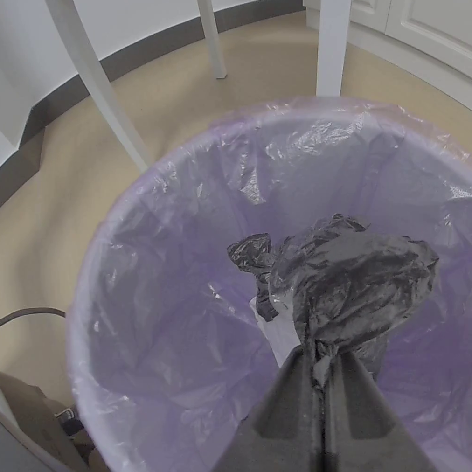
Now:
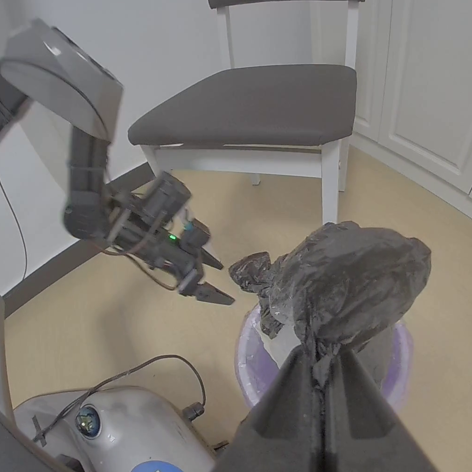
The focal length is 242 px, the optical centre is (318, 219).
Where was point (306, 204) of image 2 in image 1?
[288, 96]
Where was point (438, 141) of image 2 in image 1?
[469, 25]
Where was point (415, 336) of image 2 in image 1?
hidden
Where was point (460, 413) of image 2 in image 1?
out of view
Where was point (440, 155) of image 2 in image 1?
[470, 45]
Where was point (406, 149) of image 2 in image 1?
[423, 38]
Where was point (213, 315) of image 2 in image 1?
hidden
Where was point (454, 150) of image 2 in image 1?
out of view
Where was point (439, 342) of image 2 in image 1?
out of view
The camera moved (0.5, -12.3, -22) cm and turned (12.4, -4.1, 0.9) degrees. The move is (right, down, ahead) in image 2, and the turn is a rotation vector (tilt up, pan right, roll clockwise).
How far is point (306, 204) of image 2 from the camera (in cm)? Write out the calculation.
In image 1: (288, 96)
Lens distortion: too large to triangulate
Depth ~ 83.1 cm
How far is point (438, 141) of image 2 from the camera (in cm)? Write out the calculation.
In image 1: (469, 25)
Lens distortion: too large to triangulate
Depth ~ 71.0 cm
